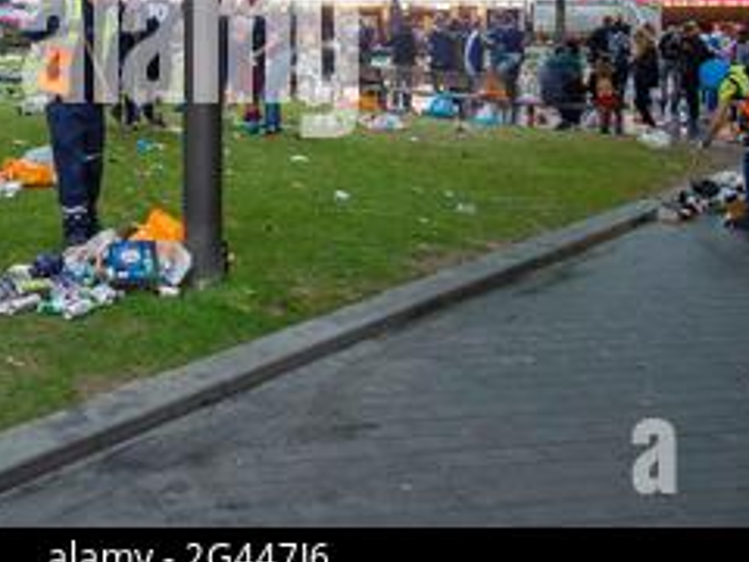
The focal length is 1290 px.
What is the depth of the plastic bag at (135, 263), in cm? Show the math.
Opposite edges: (103, 263), (159, 263)
Actual size ≈ 31.8 cm
Size in the image = 159 - 103 = 56 px
Depth = focal length · actual size / size in the image = 1290 · 31.8 / 56 = 732.5 cm
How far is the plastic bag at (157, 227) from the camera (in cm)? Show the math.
Opposite edges: (131, 233), (184, 237)
Actual size ≈ 32.0 cm
Size in the image = √((184 - 131)² + (237 - 233)²) = 53 px
Depth = focal length · actual size / size in the image = 1290 · 32.0 / 53 = 778.9 cm
